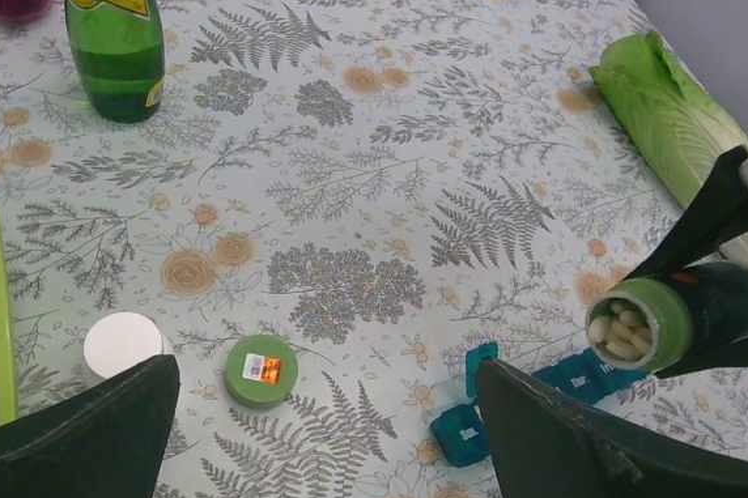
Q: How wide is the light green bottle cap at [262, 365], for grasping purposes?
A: Probably around 4.8 cm.
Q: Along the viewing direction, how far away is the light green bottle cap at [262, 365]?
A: 34.9 cm or so.
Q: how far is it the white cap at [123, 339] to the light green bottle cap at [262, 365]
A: approx 10.6 cm
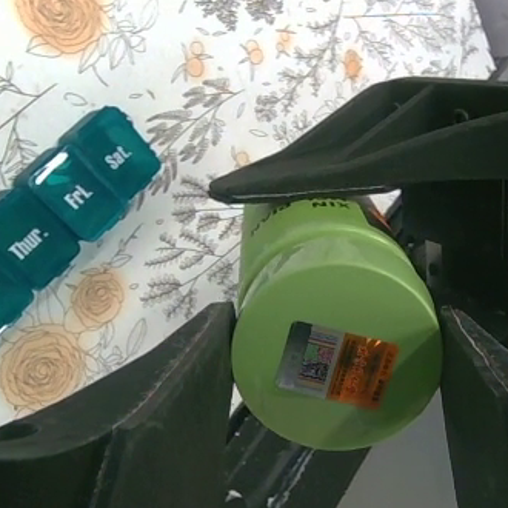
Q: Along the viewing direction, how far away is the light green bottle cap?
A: 13.6 cm or so.
